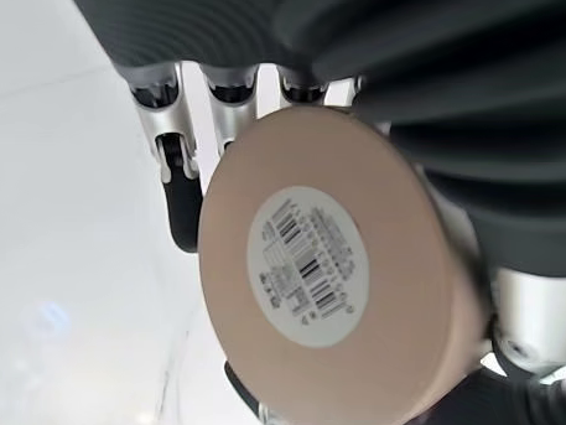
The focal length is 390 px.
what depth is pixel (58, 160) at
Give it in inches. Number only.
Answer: 26.5
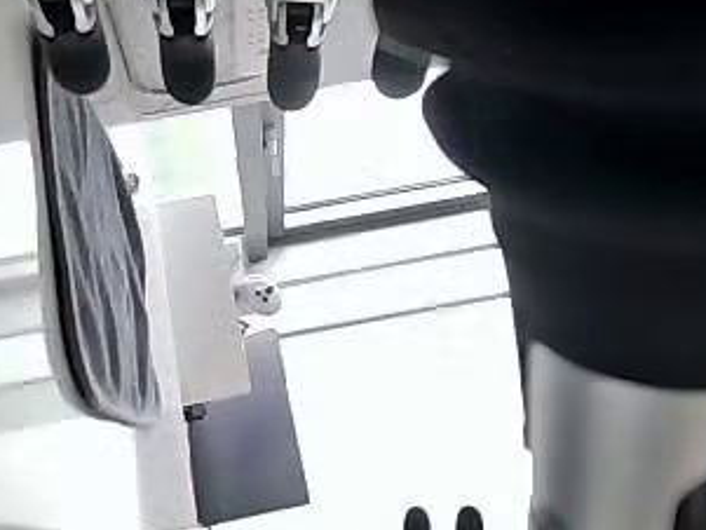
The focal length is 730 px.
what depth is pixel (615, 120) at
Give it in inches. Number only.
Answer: 2.4
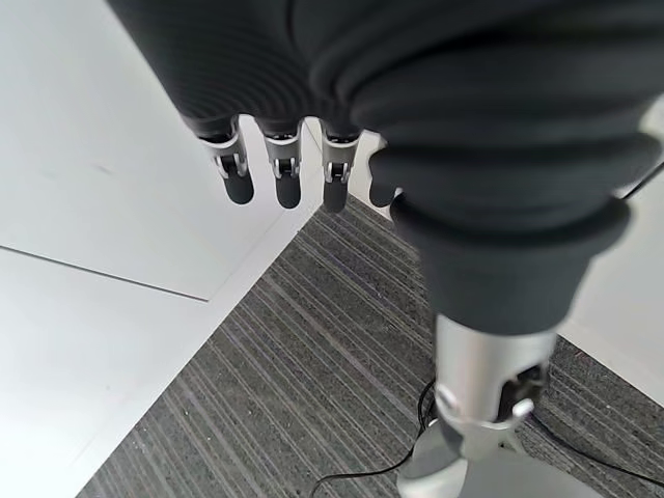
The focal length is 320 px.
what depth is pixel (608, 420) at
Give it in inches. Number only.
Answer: 19.5
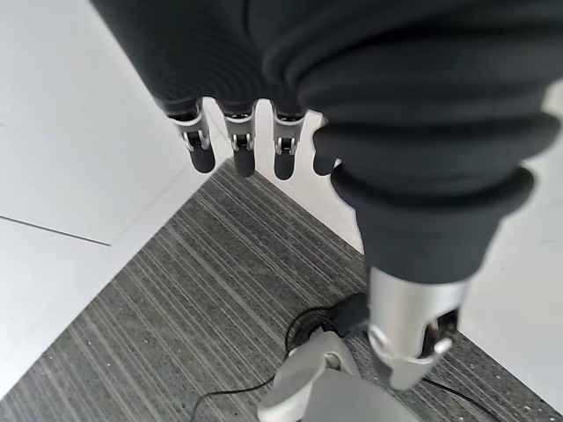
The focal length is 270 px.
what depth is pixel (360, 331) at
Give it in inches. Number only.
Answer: 22.7
